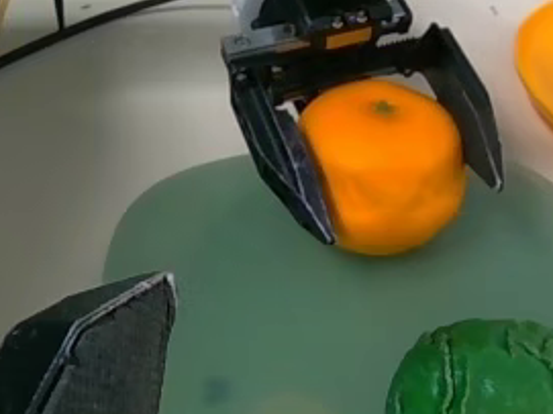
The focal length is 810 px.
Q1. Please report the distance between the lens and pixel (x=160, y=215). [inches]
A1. It's 13.6 in away.

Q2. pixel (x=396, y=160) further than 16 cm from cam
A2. yes

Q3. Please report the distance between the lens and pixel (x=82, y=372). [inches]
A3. Estimated at 2.9 in.

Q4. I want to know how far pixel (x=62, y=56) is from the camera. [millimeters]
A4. Roughly 438 mm.

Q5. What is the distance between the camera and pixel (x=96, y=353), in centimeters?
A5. 7.8 cm.

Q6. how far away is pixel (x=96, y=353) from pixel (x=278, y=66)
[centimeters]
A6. I'd say 25.4 cm.

